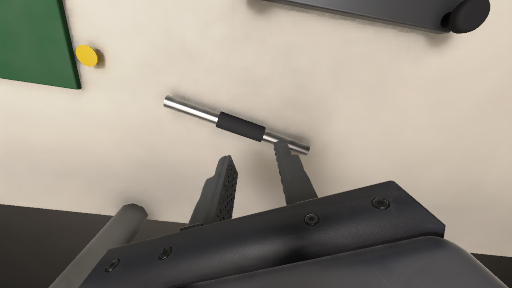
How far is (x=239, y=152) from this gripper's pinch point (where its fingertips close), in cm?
10.9

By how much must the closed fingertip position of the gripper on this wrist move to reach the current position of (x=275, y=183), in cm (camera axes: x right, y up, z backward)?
(3.1, -4.9, -12.9)

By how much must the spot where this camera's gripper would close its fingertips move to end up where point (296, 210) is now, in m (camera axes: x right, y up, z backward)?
(0.014, -0.010, 0.093)

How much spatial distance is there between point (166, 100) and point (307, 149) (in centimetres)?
18.5

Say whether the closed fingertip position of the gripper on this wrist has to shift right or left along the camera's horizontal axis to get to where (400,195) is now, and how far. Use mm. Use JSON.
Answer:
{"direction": "right", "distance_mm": 44}

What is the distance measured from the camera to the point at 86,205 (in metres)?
0.298

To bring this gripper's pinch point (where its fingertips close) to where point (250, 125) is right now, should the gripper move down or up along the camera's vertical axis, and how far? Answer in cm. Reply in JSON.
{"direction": "up", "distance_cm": 3.5}

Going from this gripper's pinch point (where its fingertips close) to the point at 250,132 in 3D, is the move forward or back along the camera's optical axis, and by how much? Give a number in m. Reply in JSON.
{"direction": "forward", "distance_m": 0.075}

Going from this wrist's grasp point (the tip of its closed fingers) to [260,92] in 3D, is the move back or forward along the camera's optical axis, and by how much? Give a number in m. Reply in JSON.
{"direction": "forward", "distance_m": 0.073}

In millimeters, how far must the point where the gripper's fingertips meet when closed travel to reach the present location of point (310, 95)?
125

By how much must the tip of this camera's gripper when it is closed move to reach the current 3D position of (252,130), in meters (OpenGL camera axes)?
(-0.004, 0.029, -0.074)

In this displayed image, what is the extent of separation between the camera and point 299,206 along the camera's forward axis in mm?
64

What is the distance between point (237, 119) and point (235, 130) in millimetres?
14

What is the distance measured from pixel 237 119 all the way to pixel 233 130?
0.015 m

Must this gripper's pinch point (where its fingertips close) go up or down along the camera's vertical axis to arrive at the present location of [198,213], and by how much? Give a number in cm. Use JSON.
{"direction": "down", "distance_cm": 2.4}

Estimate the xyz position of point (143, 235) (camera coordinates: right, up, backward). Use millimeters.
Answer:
(-835, -679, -1372)

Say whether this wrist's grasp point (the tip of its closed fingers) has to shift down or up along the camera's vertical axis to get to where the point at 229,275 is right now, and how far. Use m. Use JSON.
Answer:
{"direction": "down", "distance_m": 0.025}

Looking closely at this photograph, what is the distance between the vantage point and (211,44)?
0.679 ft

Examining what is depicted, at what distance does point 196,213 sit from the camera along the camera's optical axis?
9.7cm

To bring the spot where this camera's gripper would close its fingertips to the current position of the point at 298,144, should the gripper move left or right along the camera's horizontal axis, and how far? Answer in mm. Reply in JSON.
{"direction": "right", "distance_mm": 57}
